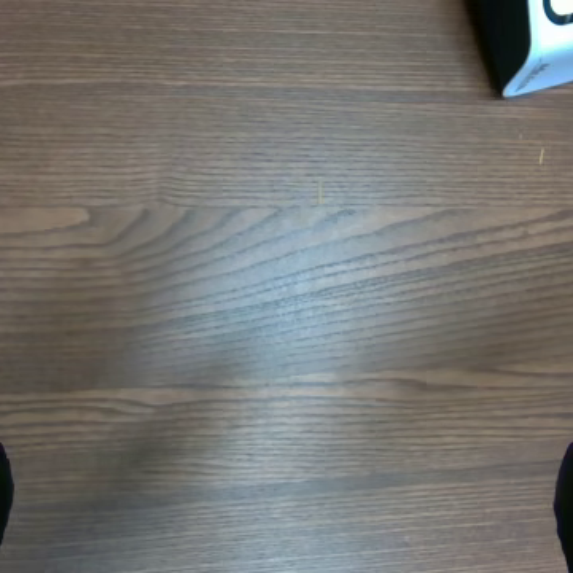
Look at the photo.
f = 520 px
The axial distance from the jaws to the white barcode scanner is 12 inches.
For a straight-on approach to the white barcode scanner, shift the end effector 7 inches right and 3 inches up.
